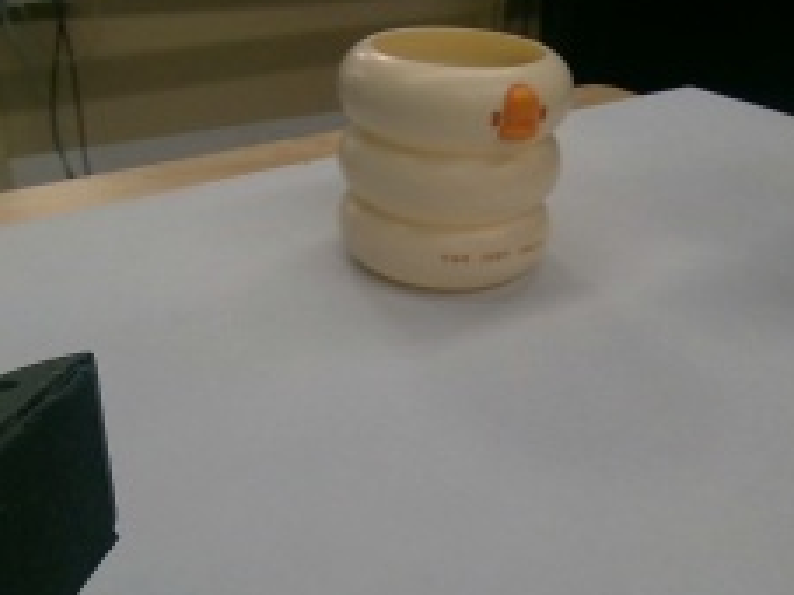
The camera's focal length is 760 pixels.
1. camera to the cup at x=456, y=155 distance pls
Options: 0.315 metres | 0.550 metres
0.315 metres
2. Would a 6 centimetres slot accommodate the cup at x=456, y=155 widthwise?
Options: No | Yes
No
